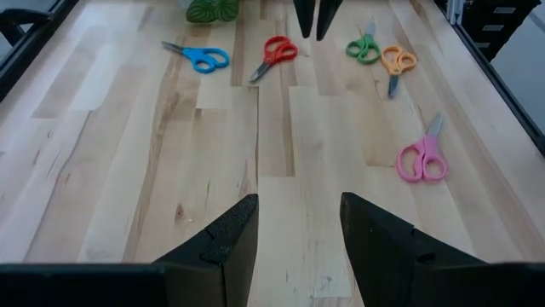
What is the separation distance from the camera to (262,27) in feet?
1.64

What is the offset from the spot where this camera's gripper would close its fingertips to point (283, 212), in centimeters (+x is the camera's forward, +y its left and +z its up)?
(18.6, 0.0, -4.2)

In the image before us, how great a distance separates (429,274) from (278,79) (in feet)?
1.28

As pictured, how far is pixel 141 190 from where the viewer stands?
0.31 meters

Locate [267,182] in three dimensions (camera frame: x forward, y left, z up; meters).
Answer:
(0.316, 0.008, -0.031)

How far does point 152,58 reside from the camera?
445 mm

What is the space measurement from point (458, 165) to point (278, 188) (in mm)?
222

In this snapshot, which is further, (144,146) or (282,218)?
(144,146)

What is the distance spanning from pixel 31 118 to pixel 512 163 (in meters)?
0.62

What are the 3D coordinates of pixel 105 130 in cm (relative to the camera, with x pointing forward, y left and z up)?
(35.7, 22.1, 3.3)

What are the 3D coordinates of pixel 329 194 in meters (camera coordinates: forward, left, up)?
(0.309, -0.062, -0.042)

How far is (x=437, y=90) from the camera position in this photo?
1.353 ft

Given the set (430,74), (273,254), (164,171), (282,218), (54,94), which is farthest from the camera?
(430,74)

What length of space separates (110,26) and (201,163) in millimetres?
357

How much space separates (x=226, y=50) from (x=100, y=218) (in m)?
0.31

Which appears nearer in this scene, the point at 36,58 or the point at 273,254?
the point at 273,254

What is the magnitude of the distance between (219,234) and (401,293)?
0.05 meters

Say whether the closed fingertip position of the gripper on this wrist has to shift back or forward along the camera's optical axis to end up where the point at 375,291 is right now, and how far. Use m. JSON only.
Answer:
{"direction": "back", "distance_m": 0.032}

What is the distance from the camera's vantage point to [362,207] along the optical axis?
89mm

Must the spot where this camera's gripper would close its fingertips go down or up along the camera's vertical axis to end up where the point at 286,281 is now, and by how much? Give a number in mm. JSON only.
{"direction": "down", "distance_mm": 98}

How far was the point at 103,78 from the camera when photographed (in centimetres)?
41.4

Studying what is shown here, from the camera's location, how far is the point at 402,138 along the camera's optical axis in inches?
14.09

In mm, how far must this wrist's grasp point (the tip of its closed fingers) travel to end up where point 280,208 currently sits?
193

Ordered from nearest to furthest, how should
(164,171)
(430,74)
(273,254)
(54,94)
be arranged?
(273,254), (164,171), (54,94), (430,74)

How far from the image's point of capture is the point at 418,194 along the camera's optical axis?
312 mm

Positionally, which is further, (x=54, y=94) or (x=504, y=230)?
(x=54, y=94)

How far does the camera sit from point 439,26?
51.2cm
